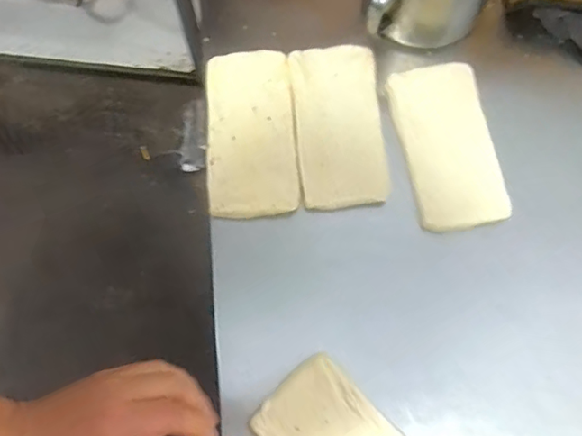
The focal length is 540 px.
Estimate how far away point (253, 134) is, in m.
0.546
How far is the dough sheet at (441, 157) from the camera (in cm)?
55.2
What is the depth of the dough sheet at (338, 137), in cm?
55.0
